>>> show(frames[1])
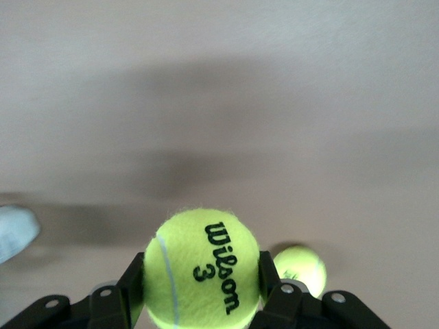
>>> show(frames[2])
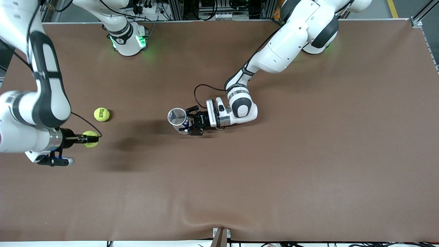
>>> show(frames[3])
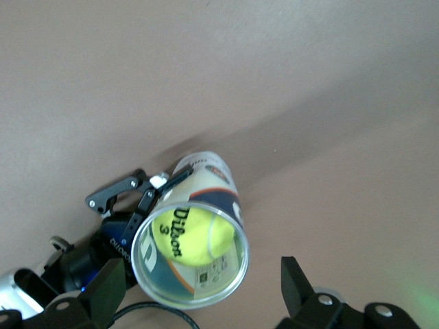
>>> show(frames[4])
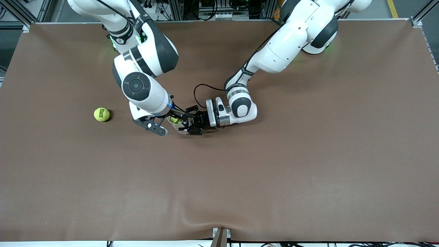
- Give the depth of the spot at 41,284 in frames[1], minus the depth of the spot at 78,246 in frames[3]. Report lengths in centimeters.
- 24.5 cm
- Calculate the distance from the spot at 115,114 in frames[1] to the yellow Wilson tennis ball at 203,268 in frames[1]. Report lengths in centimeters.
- 26.0 cm
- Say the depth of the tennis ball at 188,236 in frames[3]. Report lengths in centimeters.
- 20.0 cm
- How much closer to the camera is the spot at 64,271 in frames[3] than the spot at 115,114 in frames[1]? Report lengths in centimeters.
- 11.8 cm
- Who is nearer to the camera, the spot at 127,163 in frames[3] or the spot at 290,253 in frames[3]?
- the spot at 127,163 in frames[3]
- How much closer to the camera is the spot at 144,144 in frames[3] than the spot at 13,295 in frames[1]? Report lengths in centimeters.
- 13.6 cm
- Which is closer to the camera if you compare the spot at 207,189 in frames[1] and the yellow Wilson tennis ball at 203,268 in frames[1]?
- the yellow Wilson tennis ball at 203,268 in frames[1]
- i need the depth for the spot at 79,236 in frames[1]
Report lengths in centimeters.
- 41.1 cm
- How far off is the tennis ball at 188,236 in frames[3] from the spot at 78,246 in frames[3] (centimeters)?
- 10.0 cm
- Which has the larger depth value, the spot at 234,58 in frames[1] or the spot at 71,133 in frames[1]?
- the spot at 71,133 in frames[1]
